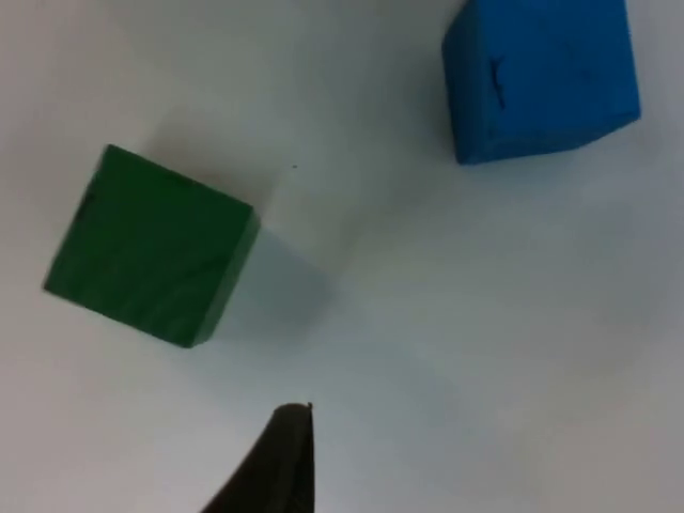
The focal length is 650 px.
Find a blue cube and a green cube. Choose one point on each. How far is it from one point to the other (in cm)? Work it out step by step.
Blue cube: at (540, 72), depth ~ 21.3 cm
Green cube: at (151, 257), depth ~ 20.4 cm
Difference across the image ~ 13.8 cm
Depth difference = 21.3 - 20.4 = 0.9 cm
Total distance = sqrt(difference across the image**2 + depth difference**2) = sqrt(13.8**2 + 0.9**2) = 13.8 cm
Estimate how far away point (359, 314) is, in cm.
25.7
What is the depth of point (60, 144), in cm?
25.1
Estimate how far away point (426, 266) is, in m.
0.26
